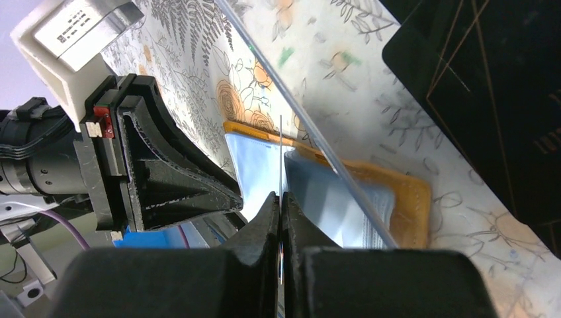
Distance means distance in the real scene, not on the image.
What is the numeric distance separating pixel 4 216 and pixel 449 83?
0.498 meters

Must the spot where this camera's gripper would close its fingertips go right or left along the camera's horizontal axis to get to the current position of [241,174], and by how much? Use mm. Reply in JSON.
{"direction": "left", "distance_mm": 31}

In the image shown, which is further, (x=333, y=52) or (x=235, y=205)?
(x=235, y=205)

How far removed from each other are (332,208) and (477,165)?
0.309 feet

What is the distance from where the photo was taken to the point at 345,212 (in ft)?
0.487

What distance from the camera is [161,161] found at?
19.8cm

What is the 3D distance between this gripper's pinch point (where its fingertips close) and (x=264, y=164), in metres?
0.048

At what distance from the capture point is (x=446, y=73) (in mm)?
63

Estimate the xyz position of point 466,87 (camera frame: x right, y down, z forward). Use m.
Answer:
(0.039, -0.016, 0.061)

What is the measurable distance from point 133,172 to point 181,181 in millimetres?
36

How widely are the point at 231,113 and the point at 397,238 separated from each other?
0.481 ft

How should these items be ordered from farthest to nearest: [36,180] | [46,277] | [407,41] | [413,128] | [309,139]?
[46,277]
[36,180]
[309,139]
[413,128]
[407,41]

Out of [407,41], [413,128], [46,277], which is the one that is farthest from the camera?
[46,277]

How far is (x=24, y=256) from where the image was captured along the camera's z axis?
72.0cm

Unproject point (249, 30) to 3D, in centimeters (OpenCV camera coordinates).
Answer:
(-1.9, -7.5, 16.3)

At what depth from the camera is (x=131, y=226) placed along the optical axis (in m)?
0.208

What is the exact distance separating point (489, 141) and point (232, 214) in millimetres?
277

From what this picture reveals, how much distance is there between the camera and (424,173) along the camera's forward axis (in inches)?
4.44

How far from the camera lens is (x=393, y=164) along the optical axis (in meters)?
0.123

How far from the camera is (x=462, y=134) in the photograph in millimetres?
65

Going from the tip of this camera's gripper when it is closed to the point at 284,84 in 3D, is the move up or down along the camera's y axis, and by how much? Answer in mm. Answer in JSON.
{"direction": "up", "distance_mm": 61}

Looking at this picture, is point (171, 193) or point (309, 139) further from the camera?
point (171, 193)

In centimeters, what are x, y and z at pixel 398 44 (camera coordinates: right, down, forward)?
(2.8, -2.8, 6.9)

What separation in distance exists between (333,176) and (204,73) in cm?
14.4

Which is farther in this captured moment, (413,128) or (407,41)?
(413,128)

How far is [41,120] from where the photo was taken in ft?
0.587

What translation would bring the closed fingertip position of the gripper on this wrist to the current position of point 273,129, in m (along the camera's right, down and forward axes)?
(-0.005, -0.039, 0.034)
